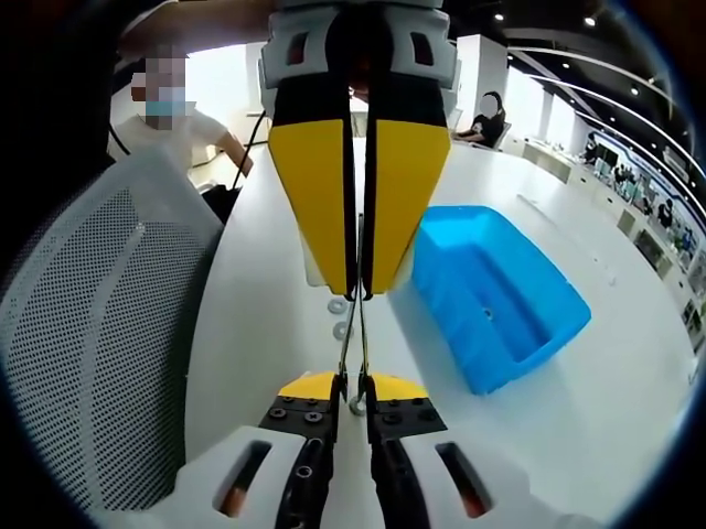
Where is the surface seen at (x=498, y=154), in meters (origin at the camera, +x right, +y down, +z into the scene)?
(0.601, -0.486, 0.766)

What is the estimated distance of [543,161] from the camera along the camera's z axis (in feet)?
6.76

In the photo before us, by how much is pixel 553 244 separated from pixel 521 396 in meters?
0.29

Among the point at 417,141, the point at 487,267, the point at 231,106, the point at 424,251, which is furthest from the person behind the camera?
the point at 231,106

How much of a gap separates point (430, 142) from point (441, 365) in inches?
5.72

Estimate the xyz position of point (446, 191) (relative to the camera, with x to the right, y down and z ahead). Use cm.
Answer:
(16.1, -14.0, 37.7)

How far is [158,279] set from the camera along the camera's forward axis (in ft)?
0.55

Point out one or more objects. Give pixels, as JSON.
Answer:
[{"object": "tweezers", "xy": [354, 369]}]

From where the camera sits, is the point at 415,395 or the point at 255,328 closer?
the point at 415,395

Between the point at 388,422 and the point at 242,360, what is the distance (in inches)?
4.83

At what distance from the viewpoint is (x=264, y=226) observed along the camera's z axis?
277mm

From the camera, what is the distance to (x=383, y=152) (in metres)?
0.06

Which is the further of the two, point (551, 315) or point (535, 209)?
point (535, 209)

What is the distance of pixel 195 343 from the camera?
0.15 m

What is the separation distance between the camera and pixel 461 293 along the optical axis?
13.9 cm

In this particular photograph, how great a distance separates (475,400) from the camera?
0.13 meters

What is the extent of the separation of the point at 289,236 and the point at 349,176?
0.21m

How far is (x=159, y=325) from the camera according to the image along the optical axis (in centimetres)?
15.4
